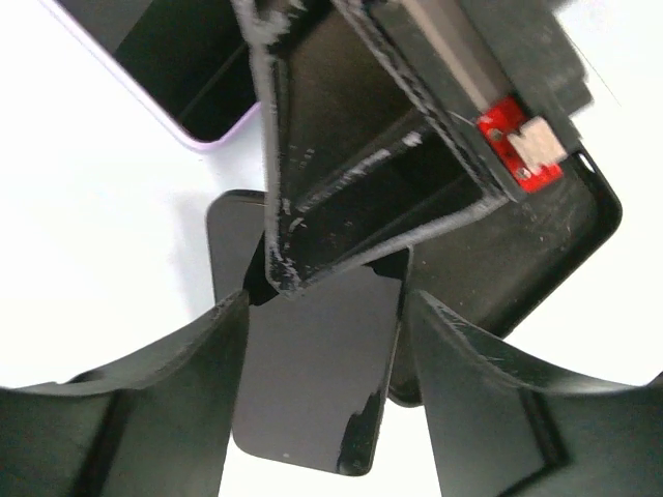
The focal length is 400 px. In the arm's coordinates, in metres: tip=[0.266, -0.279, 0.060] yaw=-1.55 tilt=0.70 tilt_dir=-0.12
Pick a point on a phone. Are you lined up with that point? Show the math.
Phone: pixel (178, 52)
Going straight down, the gripper lands at: (317, 265)
Error right in the image ≈ -0.053 m
Error up in the image ≈ 0.091 m
Image right, in the arm's axes = (cos(yaw), sin(yaw)) = (cos(-1.55), sin(-1.55)) = (0.021, -1.000)
Image up, in the arm's axes = (-sin(yaw), cos(yaw)) = (1.000, 0.021)
Move = error right · image right + error up · image up = -0.053 · (0.021, -1.000) + 0.091 · (1.000, 0.021) = (0.090, 0.055) m
Goal = tip + move = (0.266, -0.279) + (0.090, 0.055) = (0.356, -0.224) m
Length of the move = √(0.090² + 0.055²) = 0.105 m
Lined up (within 0.02 m)? 0.105 ≥ 0.02, so no
